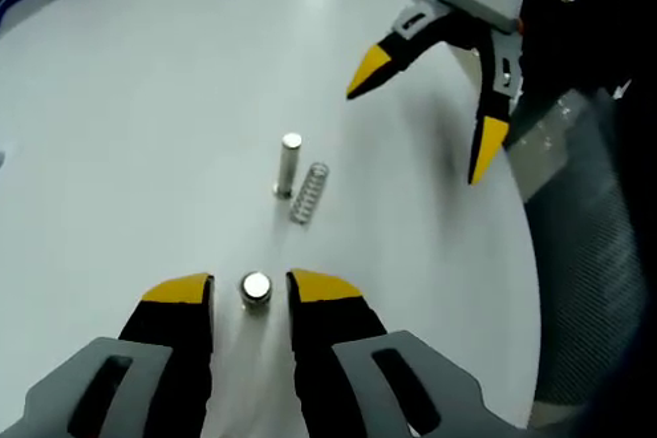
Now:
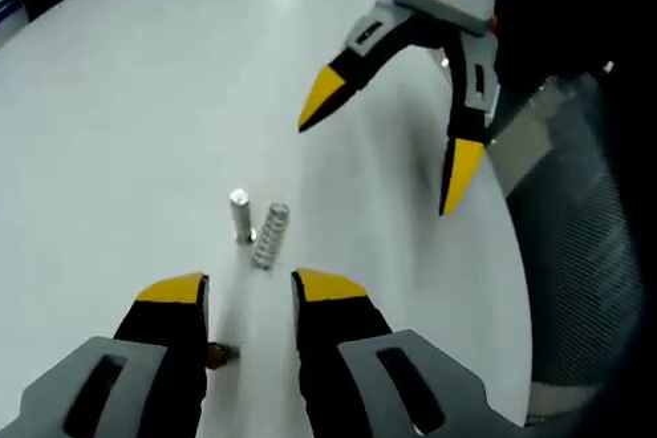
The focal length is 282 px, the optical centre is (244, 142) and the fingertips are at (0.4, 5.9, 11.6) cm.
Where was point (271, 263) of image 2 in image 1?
[308, 219]
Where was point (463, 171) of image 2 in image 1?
[491, 145]
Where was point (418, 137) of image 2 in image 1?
[445, 133]
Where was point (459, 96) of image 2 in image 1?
[488, 83]
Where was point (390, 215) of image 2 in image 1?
[419, 194]
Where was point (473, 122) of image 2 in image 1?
[499, 106]
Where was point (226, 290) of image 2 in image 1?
[257, 247]
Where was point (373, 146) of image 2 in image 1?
[406, 132]
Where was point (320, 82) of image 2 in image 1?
[369, 57]
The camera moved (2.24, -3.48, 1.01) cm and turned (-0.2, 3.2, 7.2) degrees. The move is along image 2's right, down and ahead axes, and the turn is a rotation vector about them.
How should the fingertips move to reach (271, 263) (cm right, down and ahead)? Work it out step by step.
Match in image 1: (308, 219)
Lens distortion: too large to triangulate
Depth ≈ 19.3 cm
Right of the camera ≈ 2.0 cm
Down from the camera ≈ 8.8 cm
Offset = (right, down, depth) - fingertips = (2.0, 8.8, 19.3) - (0.4, 5.9, 11.6) = (1.6, 2.9, 7.7) cm
Between the fingers? no
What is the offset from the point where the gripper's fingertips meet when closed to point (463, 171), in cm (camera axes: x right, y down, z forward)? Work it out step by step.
Match in image 1: (491, 145)
Lens distortion: too large to triangulate
Depth ≈ 13.7 cm
Right of the camera ≈ 13.8 cm
Down from the camera ≈ 1.8 cm
Offset = (right, down, depth) - fingertips = (13.8, 1.8, 13.7) - (0.4, 5.9, 11.6) = (13.4, -4.1, 2.1) cm
Between the fingers? no
